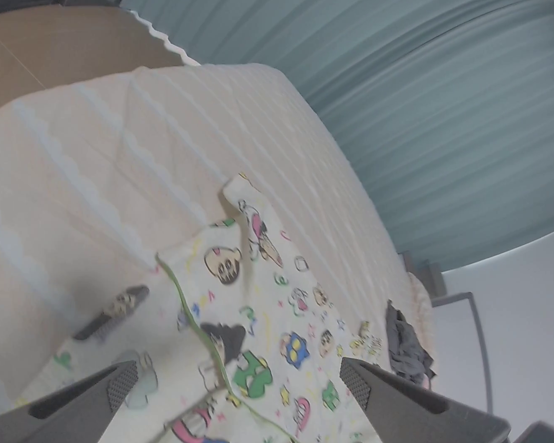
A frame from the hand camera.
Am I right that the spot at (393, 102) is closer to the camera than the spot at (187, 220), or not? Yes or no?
no
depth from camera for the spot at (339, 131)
Maybe 1346 mm.
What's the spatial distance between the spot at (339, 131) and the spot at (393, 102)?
377 mm
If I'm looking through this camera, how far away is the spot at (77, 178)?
Roughly 138 mm from the viewpoint.
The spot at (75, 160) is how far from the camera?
Close to 141 mm.
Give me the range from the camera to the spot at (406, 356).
536 mm from the camera.
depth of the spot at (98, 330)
Around 103 mm.
